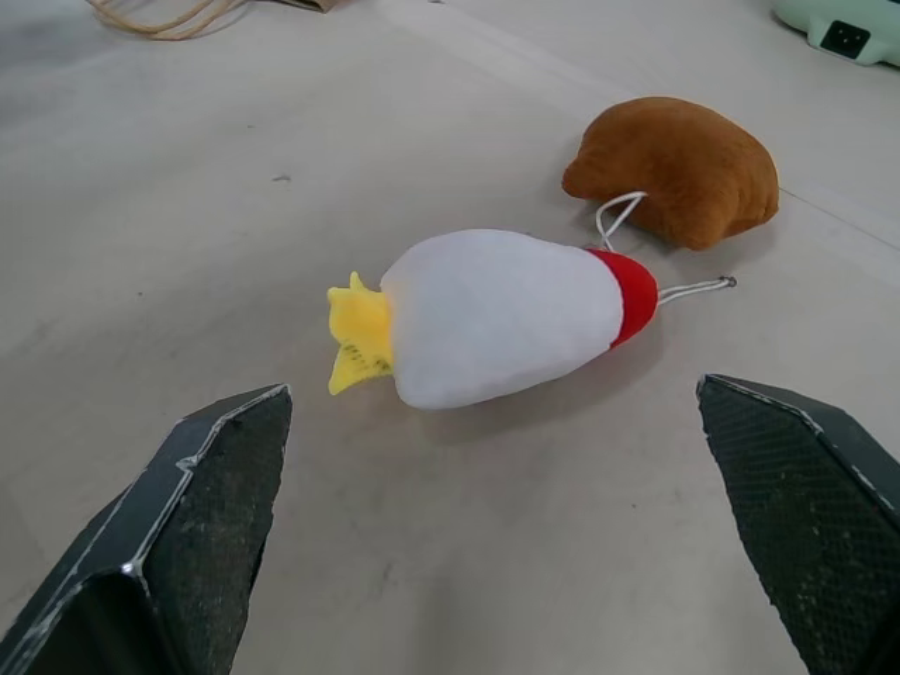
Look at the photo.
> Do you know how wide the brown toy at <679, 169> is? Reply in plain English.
The span of the brown toy at <679, 169> from edge to edge is 0.06 m.
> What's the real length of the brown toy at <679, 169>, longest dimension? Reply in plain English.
The actual length of the brown toy at <679, 169> is close to 0.09 m.
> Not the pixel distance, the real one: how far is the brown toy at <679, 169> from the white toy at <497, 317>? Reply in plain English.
Straight-line distance, the brown toy at <679, 169> to the white toy at <497, 317>: 0.12 m.
